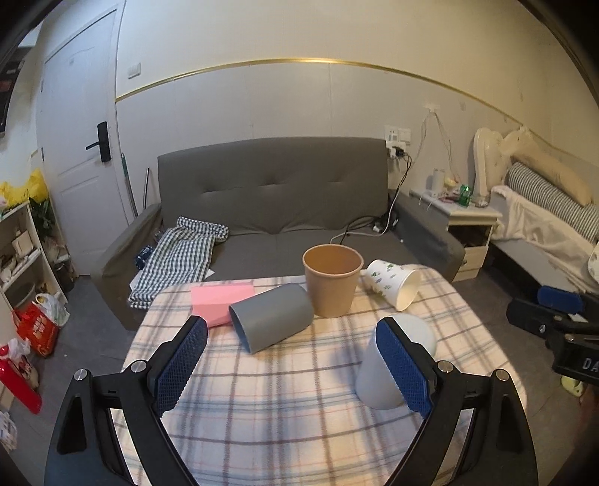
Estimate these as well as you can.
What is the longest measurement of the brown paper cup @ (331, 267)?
At its longest, the brown paper cup @ (331, 267) measures roughly 11.6 centimetres.
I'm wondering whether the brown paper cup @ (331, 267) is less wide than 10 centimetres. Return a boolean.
true
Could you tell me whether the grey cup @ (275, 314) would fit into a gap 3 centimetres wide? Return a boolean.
false
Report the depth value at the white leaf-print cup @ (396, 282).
The depth of the white leaf-print cup @ (396, 282) is 32.9 centimetres.
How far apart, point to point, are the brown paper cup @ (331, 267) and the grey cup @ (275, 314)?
The segment joining the brown paper cup @ (331, 267) and the grey cup @ (275, 314) has a length of 14.3 centimetres.
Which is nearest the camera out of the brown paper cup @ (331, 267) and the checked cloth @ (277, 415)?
Of the checked cloth @ (277, 415) and the brown paper cup @ (331, 267), the one nearer the lens is the checked cloth.
